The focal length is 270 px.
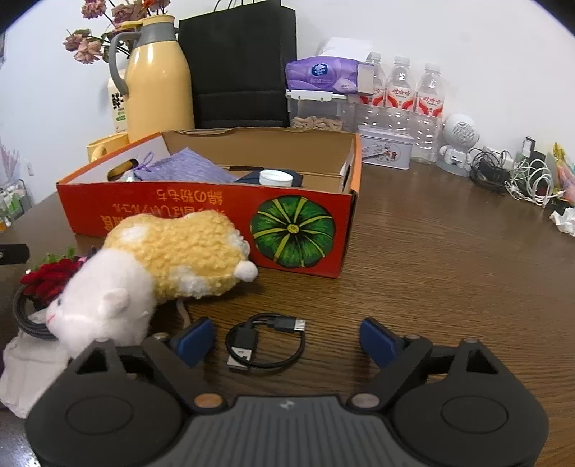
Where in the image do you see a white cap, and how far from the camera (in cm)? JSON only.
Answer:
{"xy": [275, 177], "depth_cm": 22.9}

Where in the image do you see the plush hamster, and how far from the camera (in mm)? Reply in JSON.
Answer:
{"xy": [157, 272], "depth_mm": 131}

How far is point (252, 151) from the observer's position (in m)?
0.377

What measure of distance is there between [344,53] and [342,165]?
0.810ft

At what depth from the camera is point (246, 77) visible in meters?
0.427

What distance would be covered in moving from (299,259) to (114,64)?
17.90 inches

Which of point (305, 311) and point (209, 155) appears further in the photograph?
point (209, 155)

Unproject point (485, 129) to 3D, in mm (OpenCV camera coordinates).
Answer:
(447, -294, 429)

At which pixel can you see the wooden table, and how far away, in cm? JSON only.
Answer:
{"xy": [449, 259], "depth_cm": 22.3}

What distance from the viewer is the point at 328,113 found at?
410 mm

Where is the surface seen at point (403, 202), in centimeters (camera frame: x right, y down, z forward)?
(14.9, -7.4, 31.9)

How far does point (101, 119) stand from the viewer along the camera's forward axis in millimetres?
673

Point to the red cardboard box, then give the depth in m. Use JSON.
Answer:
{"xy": [238, 206], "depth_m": 0.177}

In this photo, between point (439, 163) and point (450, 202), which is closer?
point (450, 202)

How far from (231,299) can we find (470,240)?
0.261m

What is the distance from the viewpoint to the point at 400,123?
454 mm

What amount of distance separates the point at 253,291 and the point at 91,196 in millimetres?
189

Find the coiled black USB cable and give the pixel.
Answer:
[267, 342]

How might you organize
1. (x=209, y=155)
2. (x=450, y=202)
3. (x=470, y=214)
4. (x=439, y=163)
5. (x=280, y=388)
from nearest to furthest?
(x=280, y=388)
(x=470, y=214)
(x=450, y=202)
(x=209, y=155)
(x=439, y=163)

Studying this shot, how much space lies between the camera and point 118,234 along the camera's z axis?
0.138 meters

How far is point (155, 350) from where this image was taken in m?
0.076

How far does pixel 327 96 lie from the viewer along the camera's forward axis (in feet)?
1.252

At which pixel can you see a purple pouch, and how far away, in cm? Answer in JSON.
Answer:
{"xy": [183, 166], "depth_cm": 27.5}
